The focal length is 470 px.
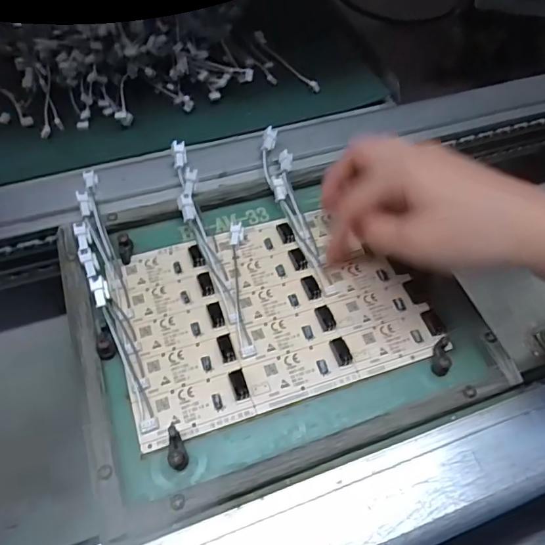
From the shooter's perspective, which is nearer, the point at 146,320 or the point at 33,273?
the point at 146,320

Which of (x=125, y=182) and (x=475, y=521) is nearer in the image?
(x=475, y=521)

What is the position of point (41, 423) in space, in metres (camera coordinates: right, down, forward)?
(-0.184, 0.120, 0.375)

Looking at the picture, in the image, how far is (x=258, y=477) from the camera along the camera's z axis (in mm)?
241

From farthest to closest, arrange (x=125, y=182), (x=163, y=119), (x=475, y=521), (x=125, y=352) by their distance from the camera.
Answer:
(x=163, y=119) > (x=125, y=182) > (x=125, y=352) > (x=475, y=521)

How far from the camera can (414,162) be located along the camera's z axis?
0.839 feet

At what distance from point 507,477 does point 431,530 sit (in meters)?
0.05

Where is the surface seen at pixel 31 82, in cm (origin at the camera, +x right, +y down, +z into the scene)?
(-19.9, -15.7, 38.9)

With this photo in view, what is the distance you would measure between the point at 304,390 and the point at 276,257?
3.75 inches

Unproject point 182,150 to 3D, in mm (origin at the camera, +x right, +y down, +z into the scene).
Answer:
(-66, -89, 344)

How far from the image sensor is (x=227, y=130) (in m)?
0.40

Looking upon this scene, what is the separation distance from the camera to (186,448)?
10.05 inches

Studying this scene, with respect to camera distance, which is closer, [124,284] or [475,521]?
[475,521]

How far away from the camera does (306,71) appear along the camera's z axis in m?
0.43

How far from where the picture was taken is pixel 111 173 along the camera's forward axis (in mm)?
345

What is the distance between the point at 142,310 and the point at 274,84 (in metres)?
0.24

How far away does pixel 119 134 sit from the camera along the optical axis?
387 mm

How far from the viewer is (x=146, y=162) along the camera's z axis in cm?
35.9

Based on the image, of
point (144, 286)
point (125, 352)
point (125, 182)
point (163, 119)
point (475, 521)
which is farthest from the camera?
point (163, 119)

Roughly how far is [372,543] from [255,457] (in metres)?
0.07

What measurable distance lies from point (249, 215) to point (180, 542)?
0.21 m

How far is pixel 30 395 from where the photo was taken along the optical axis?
374mm

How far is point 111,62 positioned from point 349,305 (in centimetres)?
28.9
